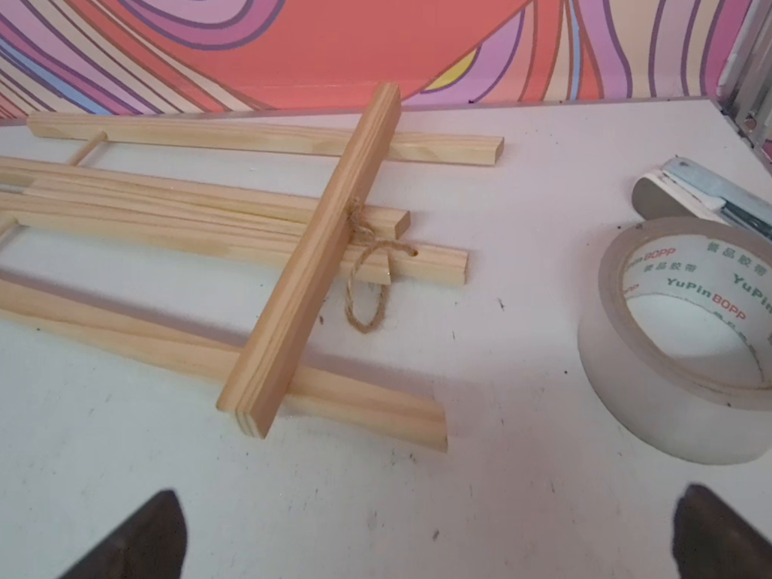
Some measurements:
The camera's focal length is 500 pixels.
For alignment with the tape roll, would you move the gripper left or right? Right
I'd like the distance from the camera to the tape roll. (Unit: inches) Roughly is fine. 10 in
